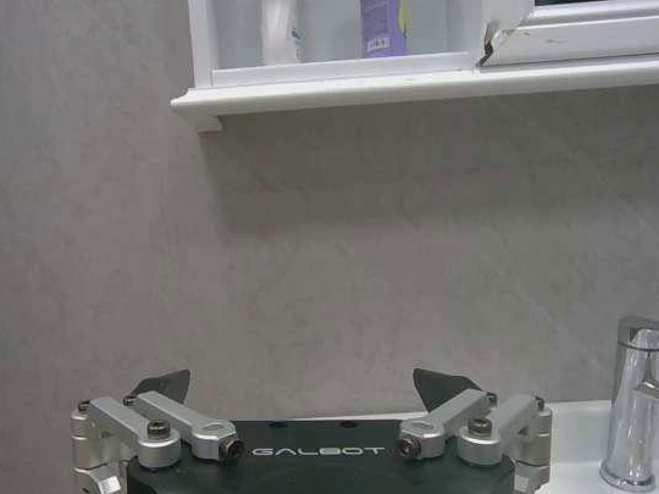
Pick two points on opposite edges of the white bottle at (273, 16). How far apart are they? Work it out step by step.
Actual size ≈ 3.5 cm
Edge pixels: (261, 17), (295, 15)
Size in the image = √((295 - 261)² + (17 - 15)²) = 34 px
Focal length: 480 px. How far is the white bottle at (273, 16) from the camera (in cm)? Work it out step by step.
Depth = focal length · actual size / size in the image = 480 · 3.5 / 34 = 49.4 cm
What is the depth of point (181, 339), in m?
0.596
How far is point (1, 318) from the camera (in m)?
0.599
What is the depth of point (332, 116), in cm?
55.6
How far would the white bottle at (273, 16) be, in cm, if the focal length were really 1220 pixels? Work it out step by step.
Depth = focal length · actual size / size in the image = 1220 · 3.5 / 34 = 125.6 cm
